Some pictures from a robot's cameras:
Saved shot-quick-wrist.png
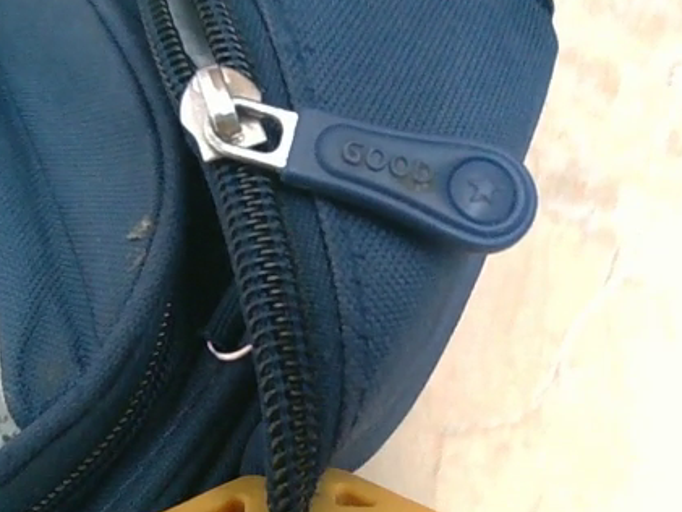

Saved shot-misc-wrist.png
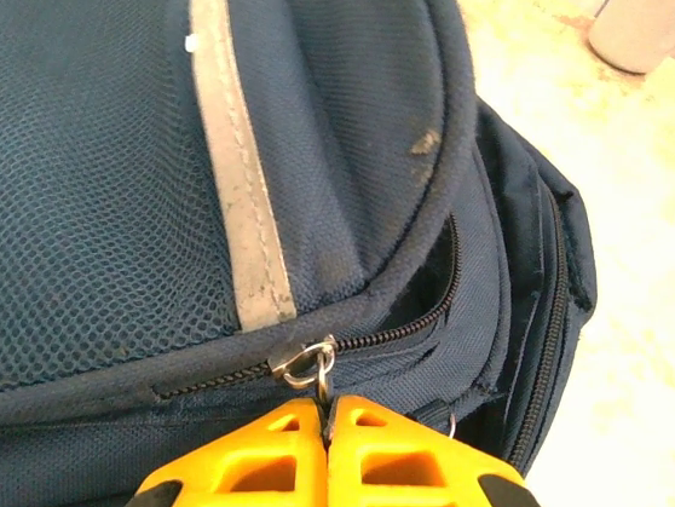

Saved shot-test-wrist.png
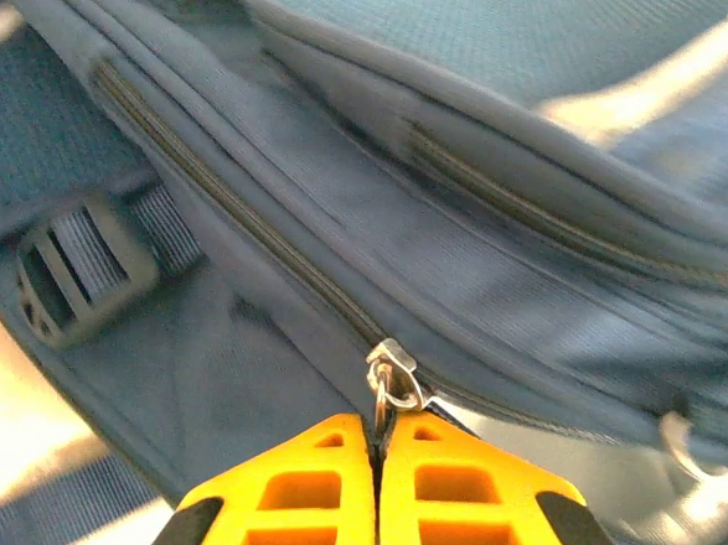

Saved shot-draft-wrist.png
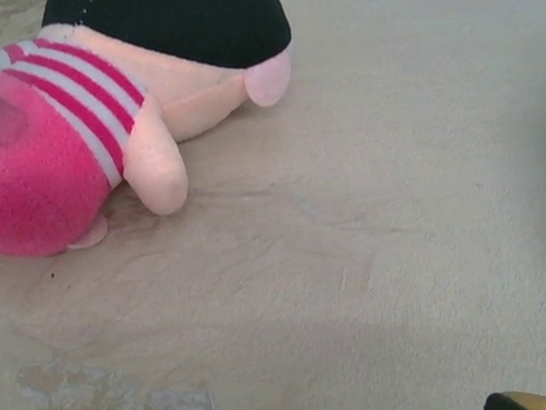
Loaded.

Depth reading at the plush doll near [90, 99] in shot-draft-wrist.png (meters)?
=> 0.187 m
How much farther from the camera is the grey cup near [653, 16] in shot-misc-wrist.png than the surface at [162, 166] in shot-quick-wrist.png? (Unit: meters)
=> 0.321 m
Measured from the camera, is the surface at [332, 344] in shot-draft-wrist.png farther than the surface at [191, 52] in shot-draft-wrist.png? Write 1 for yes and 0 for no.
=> 0
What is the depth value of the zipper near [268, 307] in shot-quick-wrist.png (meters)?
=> 0.071 m
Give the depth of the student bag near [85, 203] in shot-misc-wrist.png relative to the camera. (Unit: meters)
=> 0.097 m
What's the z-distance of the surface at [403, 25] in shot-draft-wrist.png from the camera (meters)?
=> 0.328 m
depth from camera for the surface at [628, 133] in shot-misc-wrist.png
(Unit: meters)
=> 0.391 m
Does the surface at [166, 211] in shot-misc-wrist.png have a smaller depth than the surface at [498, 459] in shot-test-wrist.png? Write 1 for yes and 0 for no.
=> 0
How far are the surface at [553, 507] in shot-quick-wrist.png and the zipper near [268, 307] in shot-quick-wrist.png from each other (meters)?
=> 0.138 m
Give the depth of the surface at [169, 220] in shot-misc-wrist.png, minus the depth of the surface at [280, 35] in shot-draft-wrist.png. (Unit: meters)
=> -0.140 m
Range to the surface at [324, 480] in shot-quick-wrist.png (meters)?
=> 0.085 m
